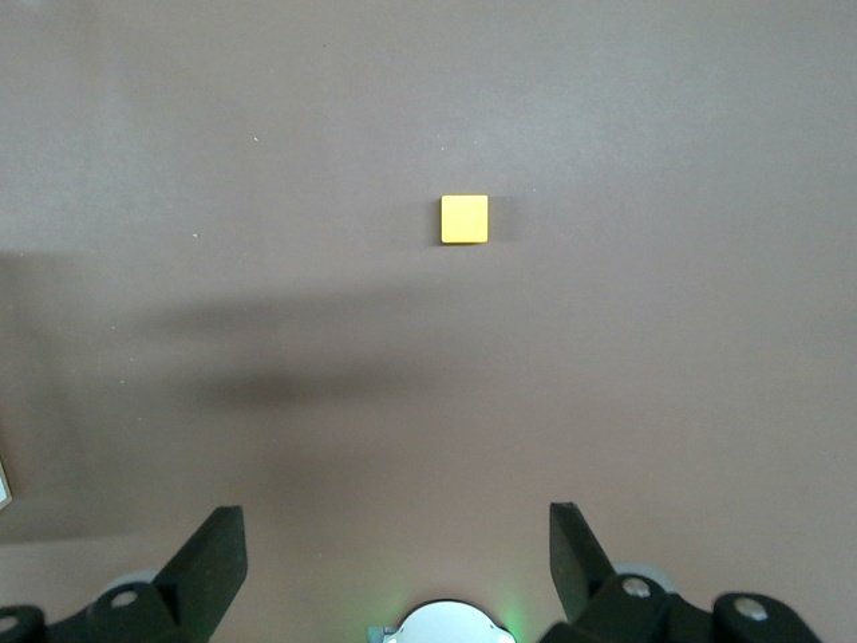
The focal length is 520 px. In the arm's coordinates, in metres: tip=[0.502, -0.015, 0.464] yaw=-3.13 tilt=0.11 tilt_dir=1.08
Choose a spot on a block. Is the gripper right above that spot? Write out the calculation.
Block: at (462, 210)
Where the gripper would land: (440, 290)
Error right in the picture ≈ 0.026 m
Error up in the picture ≈ 0.093 m
Picture right, in the arm's axes = (cos(yaw), sin(yaw)) = (cos(-3.13), sin(-3.13)) = (-1.000, -0.012)
Picture up, in the arm's axes = (-sin(yaw), cos(yaw)) = (0.012, -1.000)
Move = error right × picture right + error up × picture up = 0.026 × (-1.000, -0.012) + 0.093 × (0.012, -1.000) = (-0.025, -0.093) m
New position = tip + move = (0.502, -0.015) + (-0.025, -0.093) = (0.477, -0.108) m
Length of the move = √((-0.025)² + (-0.093)²) = 0.096 m
Lined up (within 0.02 m)? 0.096 ≥ 0.02, so no
